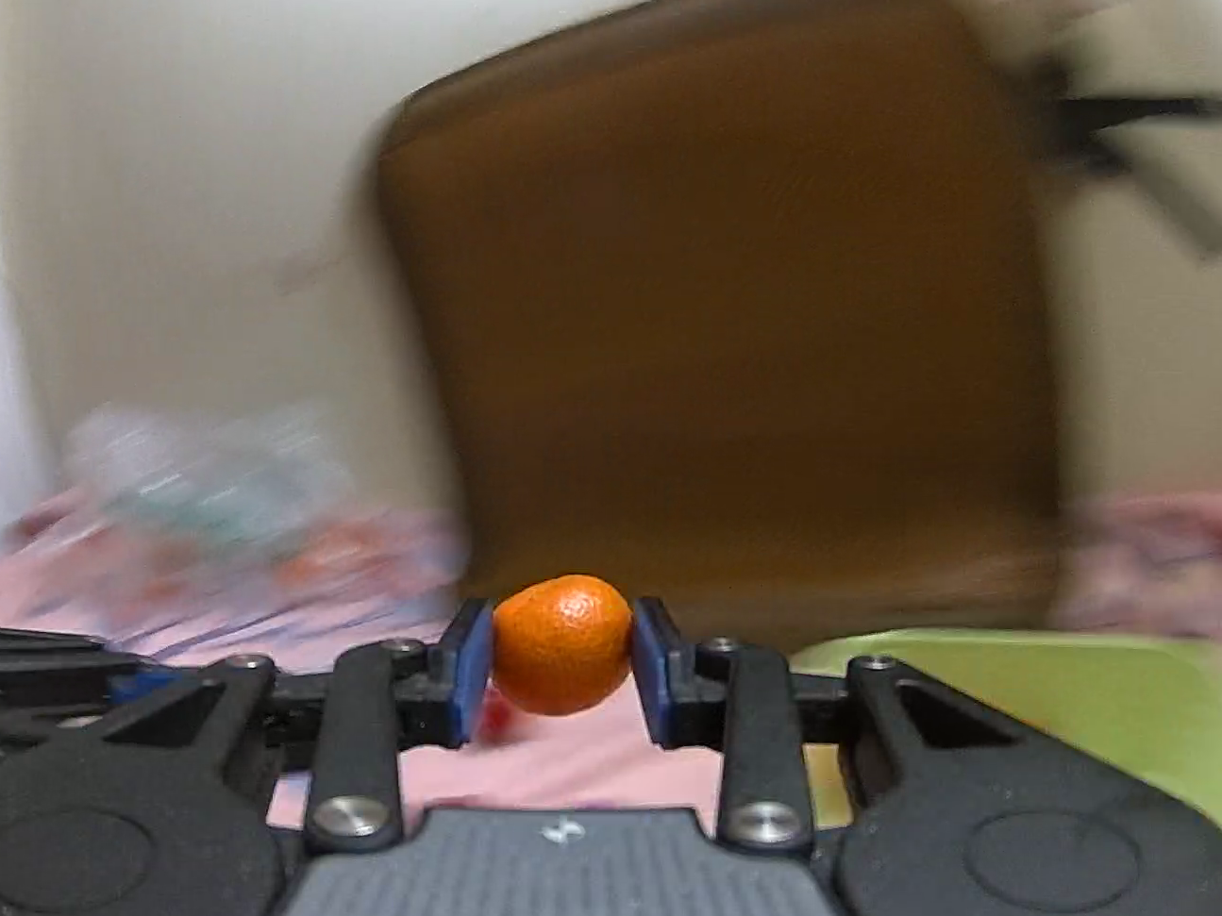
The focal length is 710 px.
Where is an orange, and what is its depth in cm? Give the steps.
Location: (561, 633)
Endpoints: (561, 576), (561, 715)
Apparent span = 715 - 576 = 139 px
Actual span ~ 2.8 cm
Depth = focal length * actual span / apparent span = 710 * 2.8 / 139 = 14.3 cm
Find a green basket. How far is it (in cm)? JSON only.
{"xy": [1054, 679], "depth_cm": 20.4}
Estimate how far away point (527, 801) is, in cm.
25.6
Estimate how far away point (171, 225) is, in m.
0.528
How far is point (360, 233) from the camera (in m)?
0.452
